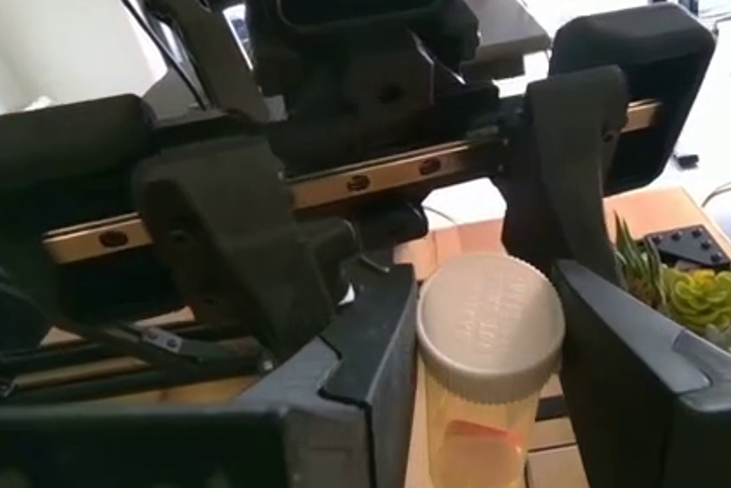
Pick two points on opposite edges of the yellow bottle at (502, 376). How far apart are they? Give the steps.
Actual size: about 2.1 cm
Opposite edges: (424, 376), (549, 376)
Size in the image = 549 - 424 = 125 px
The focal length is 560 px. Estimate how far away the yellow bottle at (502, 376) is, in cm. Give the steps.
Distance from the camera = focal length * actual size / size in the image = 560 * 2.1 / 125 = 9.4 cm
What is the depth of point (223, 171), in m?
0.128
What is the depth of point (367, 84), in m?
0.149
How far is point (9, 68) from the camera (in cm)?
308.6
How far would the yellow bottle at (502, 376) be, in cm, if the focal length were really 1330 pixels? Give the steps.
Distance from the camera = focal length * actual size / size in the image = 1330 * 2.1 / 125 = 22.3 cm
